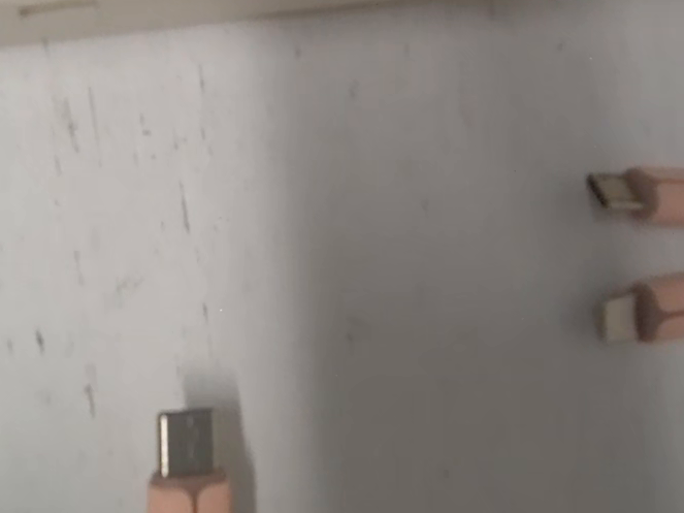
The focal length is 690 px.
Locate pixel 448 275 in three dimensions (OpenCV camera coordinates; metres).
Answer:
(0.015, 0.003, 0.112)

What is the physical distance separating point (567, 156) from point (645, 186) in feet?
0.040

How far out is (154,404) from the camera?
97 millimetres

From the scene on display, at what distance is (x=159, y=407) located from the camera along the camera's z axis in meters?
0.097

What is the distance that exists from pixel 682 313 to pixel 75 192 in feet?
0.305

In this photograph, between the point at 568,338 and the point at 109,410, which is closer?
the point at 109,410

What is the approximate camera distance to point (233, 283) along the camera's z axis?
100 mm

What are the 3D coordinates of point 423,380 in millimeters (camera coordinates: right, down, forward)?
(11, 17, 111)

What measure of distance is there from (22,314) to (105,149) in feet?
0.081

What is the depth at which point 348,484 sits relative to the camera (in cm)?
10.8

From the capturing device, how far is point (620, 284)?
12.1 cm

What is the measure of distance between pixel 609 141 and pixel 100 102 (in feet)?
0.256

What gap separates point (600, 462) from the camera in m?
0.122

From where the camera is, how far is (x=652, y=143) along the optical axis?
4.79 inches

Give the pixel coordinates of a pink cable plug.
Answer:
[190,489]

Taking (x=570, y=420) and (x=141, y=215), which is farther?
(x=570, y=420)

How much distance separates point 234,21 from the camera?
0.094m

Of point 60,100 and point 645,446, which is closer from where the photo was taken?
point 60,100
